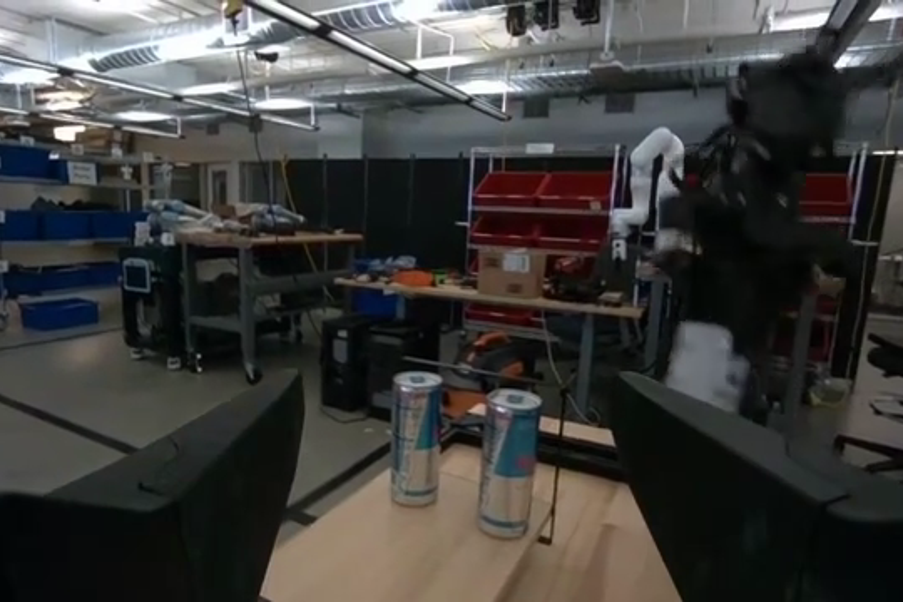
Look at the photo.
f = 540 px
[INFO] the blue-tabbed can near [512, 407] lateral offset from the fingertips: right by 2.9in
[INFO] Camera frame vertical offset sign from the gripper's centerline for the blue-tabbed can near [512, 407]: down
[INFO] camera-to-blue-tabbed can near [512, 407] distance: 20.1in
